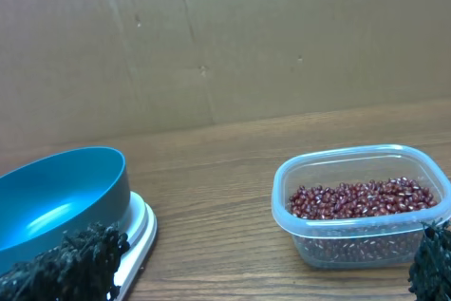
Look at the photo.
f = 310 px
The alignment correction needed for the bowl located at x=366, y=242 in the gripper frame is 8.0 cm to the right and 12.4 cm down.
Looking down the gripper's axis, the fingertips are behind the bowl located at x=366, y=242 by 12.5 cm.
